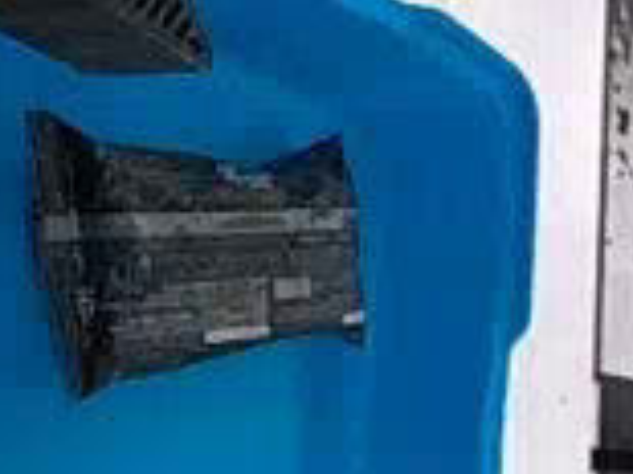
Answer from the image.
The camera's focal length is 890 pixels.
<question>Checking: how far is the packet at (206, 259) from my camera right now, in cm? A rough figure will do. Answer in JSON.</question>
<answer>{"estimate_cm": 32}</answer>
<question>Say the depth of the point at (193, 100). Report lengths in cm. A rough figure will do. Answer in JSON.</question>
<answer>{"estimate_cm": 37}</answer>
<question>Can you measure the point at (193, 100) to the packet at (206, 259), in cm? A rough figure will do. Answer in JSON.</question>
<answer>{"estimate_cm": 8}</answer>
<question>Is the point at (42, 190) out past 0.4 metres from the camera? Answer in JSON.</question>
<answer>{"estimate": false}</answer>
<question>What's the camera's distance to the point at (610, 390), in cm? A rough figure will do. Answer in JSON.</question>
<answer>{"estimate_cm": 197}</answer>
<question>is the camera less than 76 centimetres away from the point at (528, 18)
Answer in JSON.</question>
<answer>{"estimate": true}</answer>
